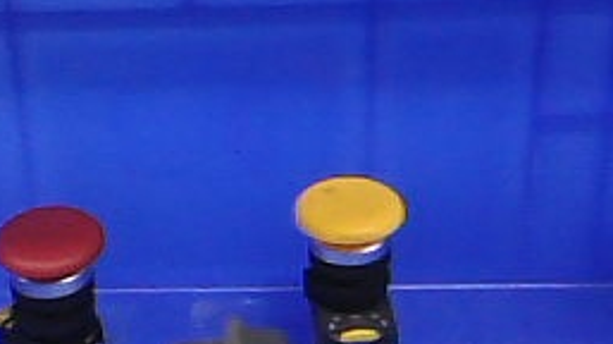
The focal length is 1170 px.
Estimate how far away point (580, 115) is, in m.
0.45
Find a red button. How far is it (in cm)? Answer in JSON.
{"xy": [46, 244], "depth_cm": 38.9}
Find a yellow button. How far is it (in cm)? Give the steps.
Pixel: (347, 209)
Edge pixels: (296, 212), (406, 212)
Apparent size = 406 - 296 = 110 px
Real size: about 3.7 cm
Distance = focal length * real size / apparent size = 1170 * 3.7 / 110 = 39.4 cm
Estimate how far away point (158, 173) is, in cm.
46.0
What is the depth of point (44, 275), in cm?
38.0
